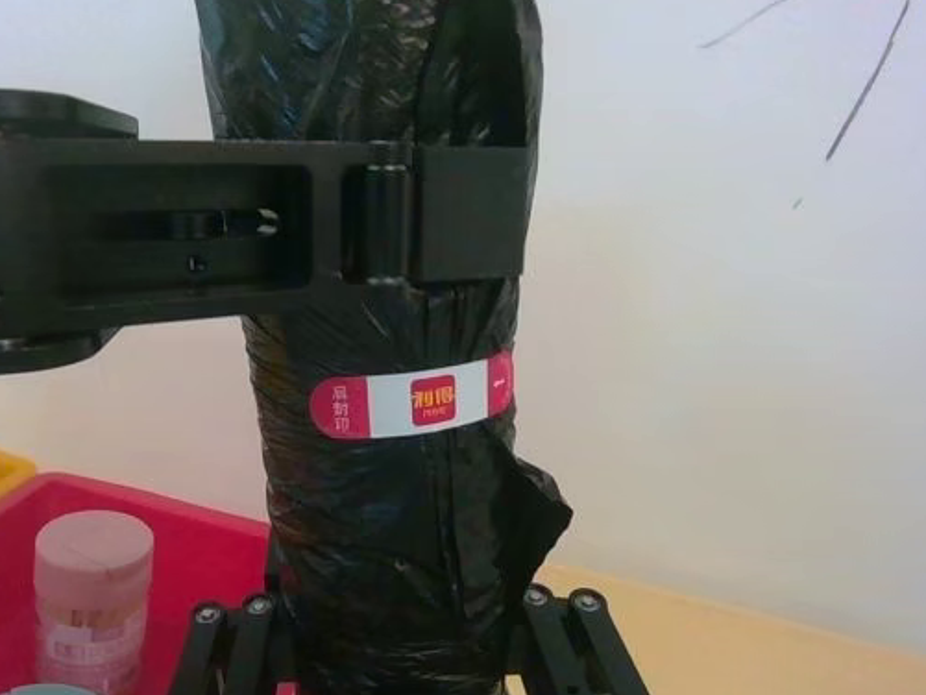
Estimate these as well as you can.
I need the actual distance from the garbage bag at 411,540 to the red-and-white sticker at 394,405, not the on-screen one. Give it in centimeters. Straight-line distance, the garbage bag at 411,540 to the red-and-white sticker at 394,405: 2.6 centimeters.
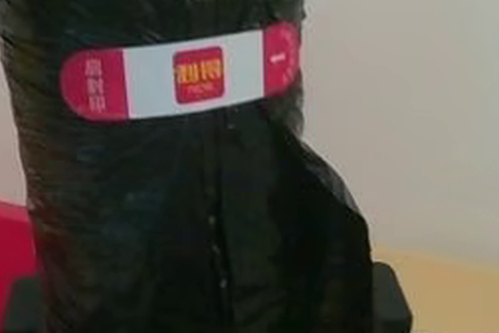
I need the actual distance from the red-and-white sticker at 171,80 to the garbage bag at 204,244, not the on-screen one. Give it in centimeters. Straight-line distance, the red-and-white sticker at 171,80 to the garbage bag at 204,244: 2.7 centimeters.
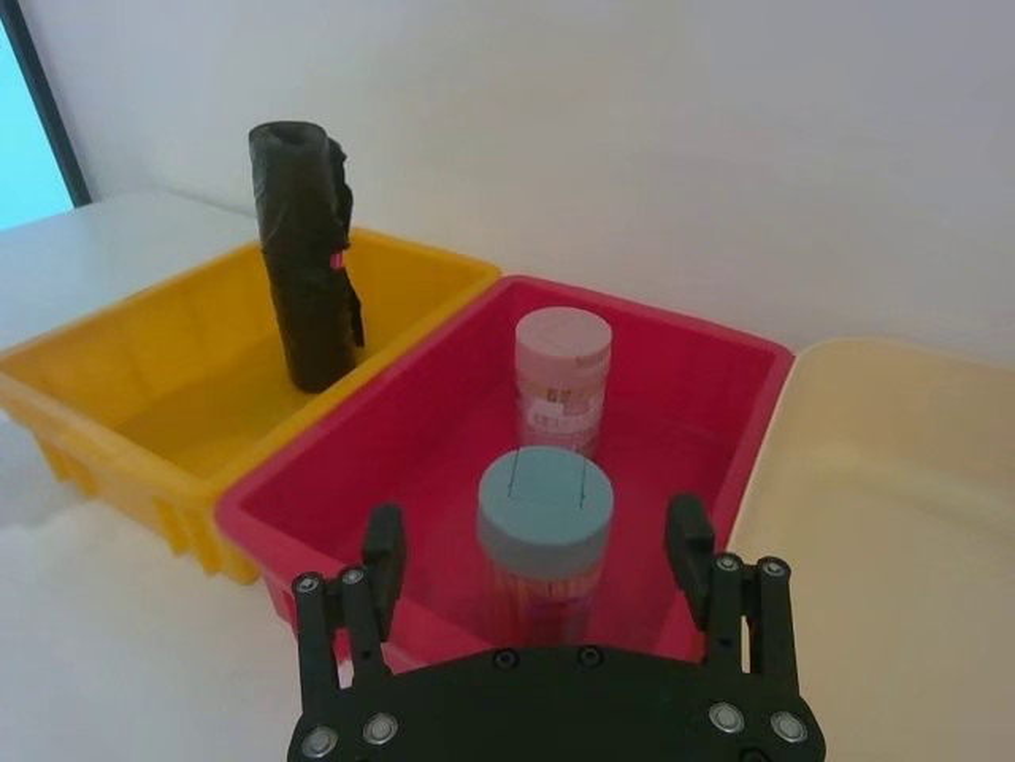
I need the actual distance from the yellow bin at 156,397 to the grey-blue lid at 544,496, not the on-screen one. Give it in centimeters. Straight-line distance, the yellow bin at 156,397 to the grey-blue lid at 544,496: 28.4 centimeters.
